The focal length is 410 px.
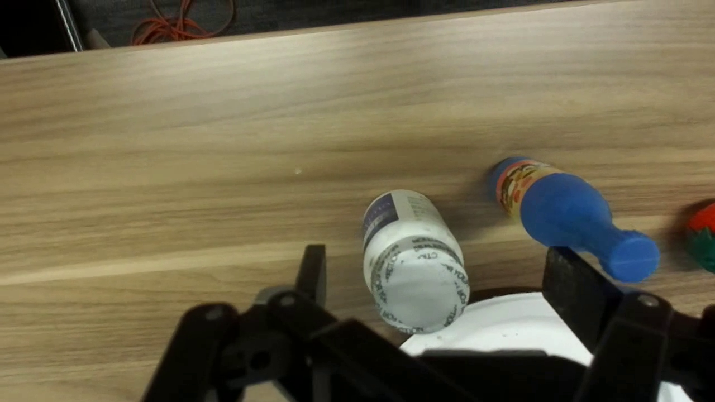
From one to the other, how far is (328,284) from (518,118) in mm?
148

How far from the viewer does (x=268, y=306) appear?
112 mm

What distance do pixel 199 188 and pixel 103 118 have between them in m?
0.063

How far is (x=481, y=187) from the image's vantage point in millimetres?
238

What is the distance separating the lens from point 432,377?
77mm

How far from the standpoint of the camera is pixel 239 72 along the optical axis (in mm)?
221

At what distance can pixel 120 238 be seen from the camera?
0.248 m

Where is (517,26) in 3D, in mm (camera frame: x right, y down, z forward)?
(82, -92, 214)

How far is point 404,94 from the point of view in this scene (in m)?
0.224

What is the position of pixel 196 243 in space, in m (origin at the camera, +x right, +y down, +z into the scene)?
(-0.099, 0.024, 0.249)

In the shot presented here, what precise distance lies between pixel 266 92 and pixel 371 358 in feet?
0.575

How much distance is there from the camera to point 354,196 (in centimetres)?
24.0

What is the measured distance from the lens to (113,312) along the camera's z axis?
0.862 ft

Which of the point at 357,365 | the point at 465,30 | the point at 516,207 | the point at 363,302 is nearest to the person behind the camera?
the point at 357,365

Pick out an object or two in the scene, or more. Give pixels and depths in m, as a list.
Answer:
- purple label (381, 215): 0.204 m

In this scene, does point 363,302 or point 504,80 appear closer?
point 504,80

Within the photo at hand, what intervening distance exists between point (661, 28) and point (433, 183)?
0.141m

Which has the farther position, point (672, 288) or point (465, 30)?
point (672, 288)
